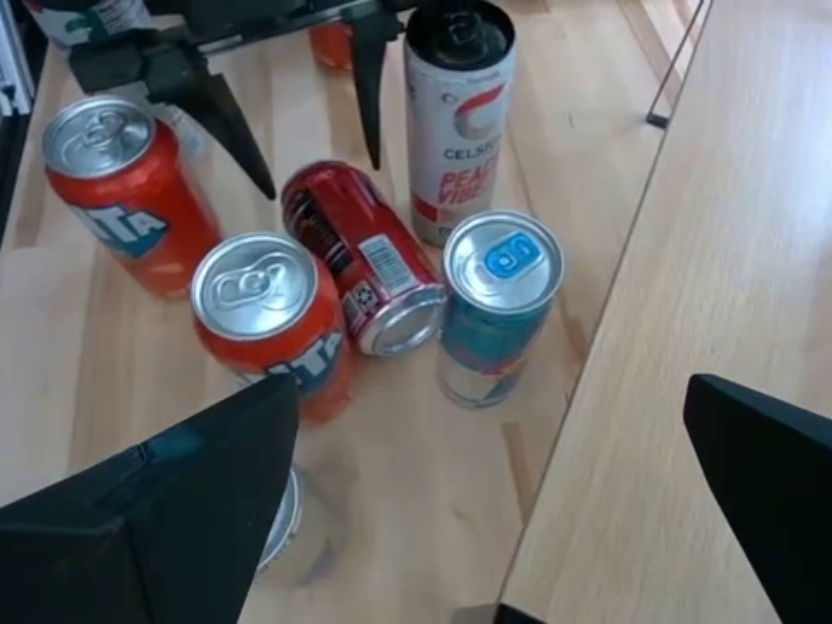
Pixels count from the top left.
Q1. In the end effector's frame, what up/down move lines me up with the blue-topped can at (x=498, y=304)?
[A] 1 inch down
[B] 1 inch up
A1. A

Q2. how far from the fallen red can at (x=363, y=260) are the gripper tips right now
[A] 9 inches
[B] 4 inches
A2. A

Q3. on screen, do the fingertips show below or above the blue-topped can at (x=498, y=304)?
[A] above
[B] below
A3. B

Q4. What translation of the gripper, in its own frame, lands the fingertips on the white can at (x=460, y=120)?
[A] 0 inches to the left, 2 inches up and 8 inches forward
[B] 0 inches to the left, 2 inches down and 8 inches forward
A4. A

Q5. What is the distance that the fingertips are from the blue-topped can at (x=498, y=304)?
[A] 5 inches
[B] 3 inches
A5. A

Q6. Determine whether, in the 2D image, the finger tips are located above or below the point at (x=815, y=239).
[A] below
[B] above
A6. A

